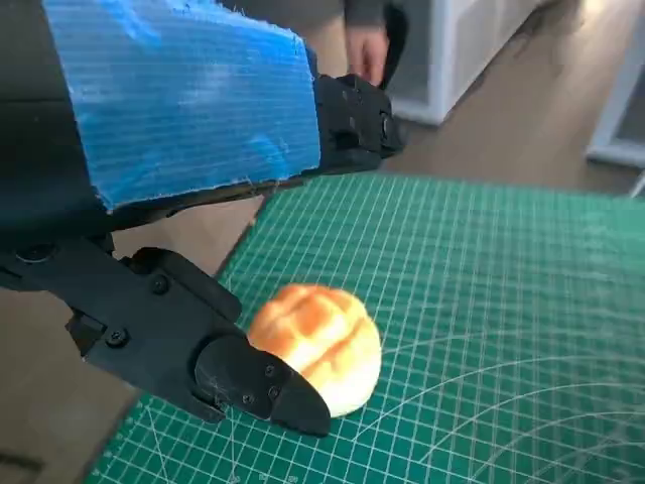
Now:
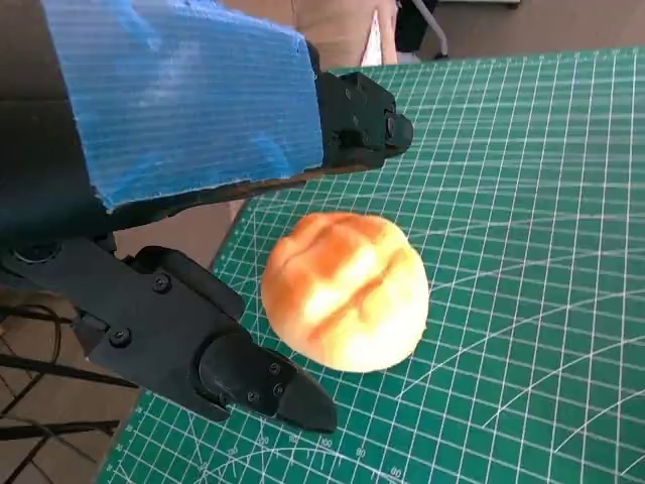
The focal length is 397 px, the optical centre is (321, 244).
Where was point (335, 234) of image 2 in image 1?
[314, 301]
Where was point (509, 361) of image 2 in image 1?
[438, 411]
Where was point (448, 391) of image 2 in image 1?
[393, 434]
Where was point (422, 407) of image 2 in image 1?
[373, 447]
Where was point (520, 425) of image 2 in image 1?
[447, 459]
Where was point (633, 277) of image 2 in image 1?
[525, 351]
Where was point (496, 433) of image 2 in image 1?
[429, 466]
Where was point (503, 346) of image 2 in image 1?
[434, 399]
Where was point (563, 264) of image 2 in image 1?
[476, 339]
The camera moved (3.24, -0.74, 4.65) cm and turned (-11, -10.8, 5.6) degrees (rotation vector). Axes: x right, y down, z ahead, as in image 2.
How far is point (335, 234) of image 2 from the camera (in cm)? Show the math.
In image 1: (314, 301)
Lens distortion: small
Without the rotation = (314, 301) rotated by (11, 10.8, -5.6) degrees = (391, 221)
Disparity in x = 391 − 335 = 56 px
Pixels from centre = 391 − 321 = 70 px
Depth = (focal length × move right − pixels from centre × move ahead) ÷ disparity = (397 × 3.24 − 70 × 4.65) ÷ 56 = (1286.28 − 325.5) ÷ 56 = 960.78 ÷ 56 = 17.2 cm
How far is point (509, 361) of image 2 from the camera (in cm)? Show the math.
In image 1: (438, 411)
Lens distortion: small
Without the rotation = (438, 411) rotated by (11, 10.8, -5.6) degrees = (528, 321)
Disparity in y = 321 − 361 = -40 px
Pixels from centre = 321 − 244 = 77 px
Depth = (focal length × move down − pixels from centre × move ahead) ÷ disparity = (397 × (-0.74) − 77 × 4.65) ÷ (-40) = (-293.78 − 358.05) ÷ (-40) = -651.83 ÷ (-40) = 16.3 cm
